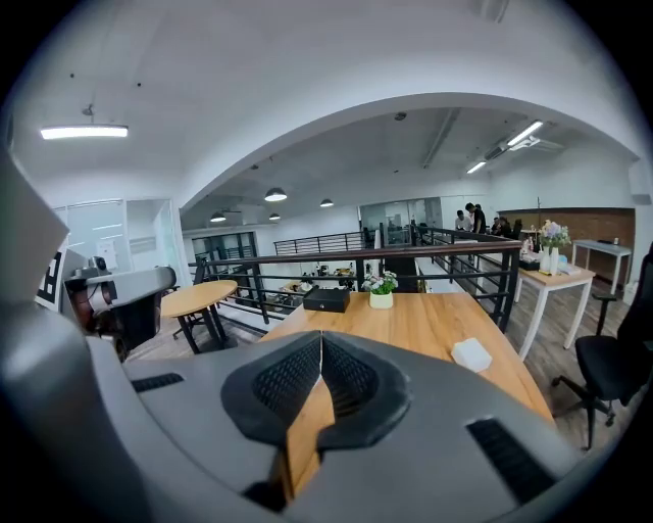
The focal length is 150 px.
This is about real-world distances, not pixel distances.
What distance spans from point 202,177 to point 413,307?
3.103 m

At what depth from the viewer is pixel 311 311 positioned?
861 millimetres

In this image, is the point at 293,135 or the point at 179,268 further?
the point at 179,268

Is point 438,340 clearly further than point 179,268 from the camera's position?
No

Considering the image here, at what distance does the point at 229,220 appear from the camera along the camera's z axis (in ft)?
18.550

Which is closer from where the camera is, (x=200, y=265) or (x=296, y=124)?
(x=296, y=124)

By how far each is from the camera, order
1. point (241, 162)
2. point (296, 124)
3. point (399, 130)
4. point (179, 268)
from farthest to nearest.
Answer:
point (399, 130) → point (179, 268) → point (241, 162) → point (296, 124)

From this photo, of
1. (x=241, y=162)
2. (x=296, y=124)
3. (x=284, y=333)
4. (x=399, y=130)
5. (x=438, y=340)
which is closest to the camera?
(x=438, y=340)

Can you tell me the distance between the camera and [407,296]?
2.813 ft

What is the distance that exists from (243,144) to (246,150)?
0.423 feet

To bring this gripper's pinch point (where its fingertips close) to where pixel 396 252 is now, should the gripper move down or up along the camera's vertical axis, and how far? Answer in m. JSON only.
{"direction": "up", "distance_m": 0.091}

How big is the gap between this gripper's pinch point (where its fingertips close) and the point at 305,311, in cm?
81.1

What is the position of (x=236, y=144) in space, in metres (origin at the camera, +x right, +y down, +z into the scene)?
(-1.074, -1.405, 1.513)

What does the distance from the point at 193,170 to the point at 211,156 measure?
0.747 meters

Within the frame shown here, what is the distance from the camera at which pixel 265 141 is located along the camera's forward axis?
4.335ft

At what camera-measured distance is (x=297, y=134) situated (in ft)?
4.096

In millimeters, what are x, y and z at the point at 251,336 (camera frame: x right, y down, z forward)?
(-945, 1042, 1813)

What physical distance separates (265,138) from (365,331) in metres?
1.876

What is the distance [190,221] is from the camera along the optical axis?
4711 millimetres

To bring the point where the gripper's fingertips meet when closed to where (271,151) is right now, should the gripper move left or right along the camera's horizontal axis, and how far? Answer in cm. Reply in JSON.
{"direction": "left", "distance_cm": 56.4}

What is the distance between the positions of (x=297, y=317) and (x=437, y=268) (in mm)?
3687

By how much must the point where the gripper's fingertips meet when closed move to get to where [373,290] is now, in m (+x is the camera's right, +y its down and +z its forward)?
(0.281, 0.123, 0.694)

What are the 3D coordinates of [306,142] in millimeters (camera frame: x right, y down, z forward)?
(-417, -2948, 3408)

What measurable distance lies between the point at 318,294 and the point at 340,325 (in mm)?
256

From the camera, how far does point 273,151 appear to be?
4.896 feet

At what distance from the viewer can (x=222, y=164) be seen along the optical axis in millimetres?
1663

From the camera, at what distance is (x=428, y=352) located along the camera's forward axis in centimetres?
42.8
